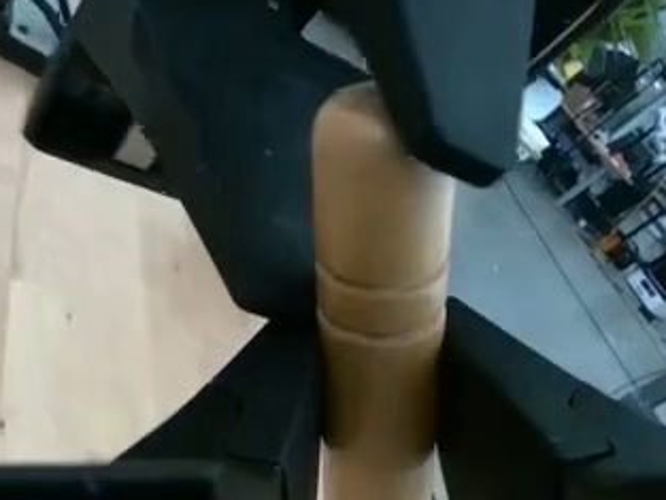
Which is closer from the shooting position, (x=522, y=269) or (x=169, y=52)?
(x=169, y=52)

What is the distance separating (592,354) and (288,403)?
482.7 centimetres

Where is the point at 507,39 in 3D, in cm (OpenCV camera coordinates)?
(2.0, -2.4, 7.8)

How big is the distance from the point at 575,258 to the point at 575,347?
145.4 centimetres

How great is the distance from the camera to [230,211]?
98mm

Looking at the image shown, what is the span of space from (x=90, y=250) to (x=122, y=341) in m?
0.070

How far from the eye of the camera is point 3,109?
1.537 ft

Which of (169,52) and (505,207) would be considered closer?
(169,52)

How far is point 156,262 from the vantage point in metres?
0.493

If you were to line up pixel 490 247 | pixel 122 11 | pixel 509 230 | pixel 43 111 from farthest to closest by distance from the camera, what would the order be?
pixel 509 230, pixel 490 247, pixel 43 111, pixel 122 11

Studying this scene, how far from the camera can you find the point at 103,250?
1.502ft

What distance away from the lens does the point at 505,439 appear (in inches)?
2.81

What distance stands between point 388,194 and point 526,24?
27mm

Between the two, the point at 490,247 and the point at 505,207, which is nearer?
the point at 490,247

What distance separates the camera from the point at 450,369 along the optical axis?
0.088 metres

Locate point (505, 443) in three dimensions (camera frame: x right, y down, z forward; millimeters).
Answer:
(17, 19, 71)

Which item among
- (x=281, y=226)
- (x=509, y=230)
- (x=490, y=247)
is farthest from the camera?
(x=509, y=230)

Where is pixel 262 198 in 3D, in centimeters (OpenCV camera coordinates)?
(-1.1, -0.8, 10.1)

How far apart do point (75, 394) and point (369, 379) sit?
32.5 cm

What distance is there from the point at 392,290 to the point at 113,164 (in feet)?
0.381

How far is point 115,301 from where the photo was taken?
43.9 cm

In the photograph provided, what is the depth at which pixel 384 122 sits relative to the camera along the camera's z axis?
7.6 cm

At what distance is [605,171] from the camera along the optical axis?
226.50 inches
